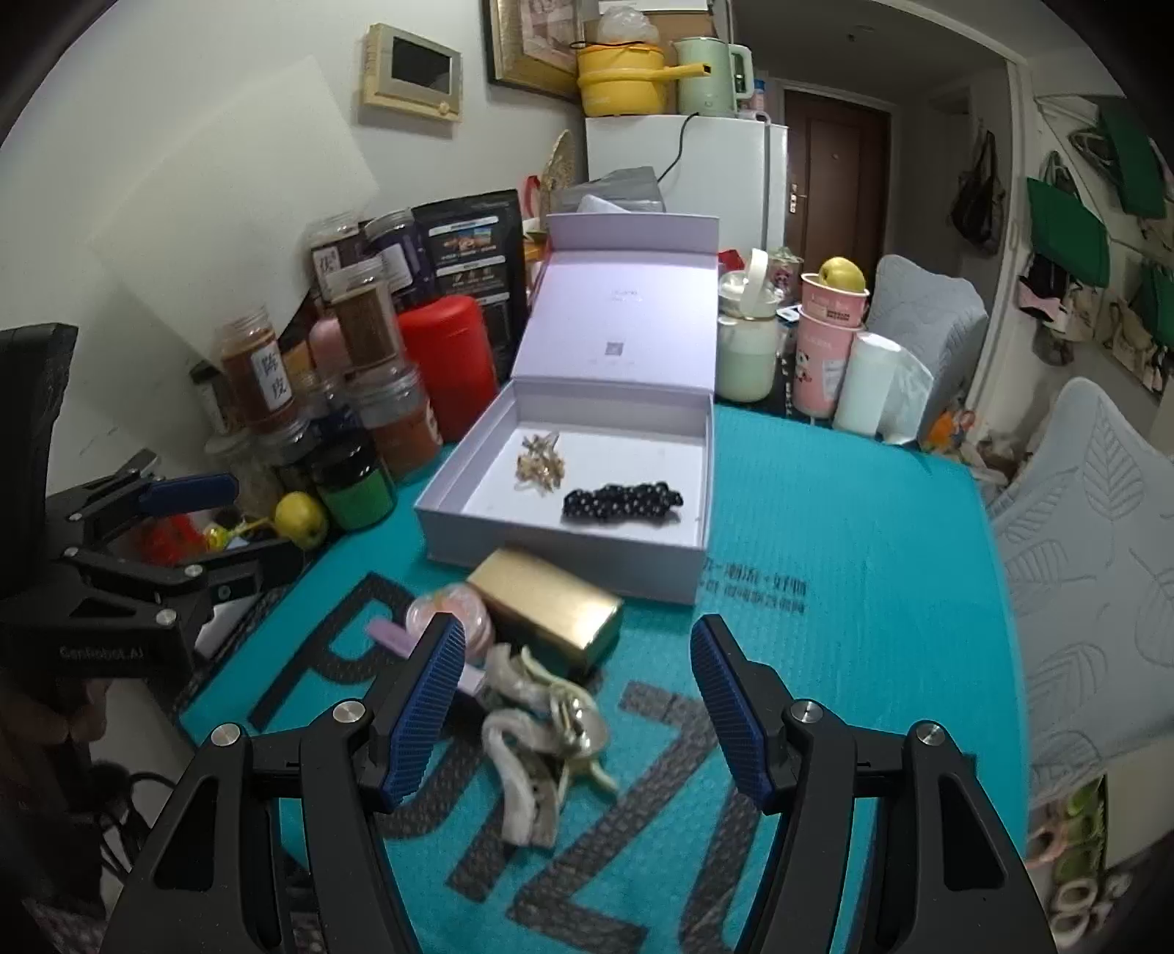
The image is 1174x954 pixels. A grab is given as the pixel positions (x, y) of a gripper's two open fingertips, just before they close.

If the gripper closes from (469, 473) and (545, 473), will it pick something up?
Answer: No

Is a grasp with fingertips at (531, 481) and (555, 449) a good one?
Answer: Yes

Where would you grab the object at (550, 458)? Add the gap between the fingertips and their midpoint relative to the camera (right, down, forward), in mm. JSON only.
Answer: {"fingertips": [[502, 467], [580, 469]], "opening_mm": 77, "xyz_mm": [-36, -32, 439]}

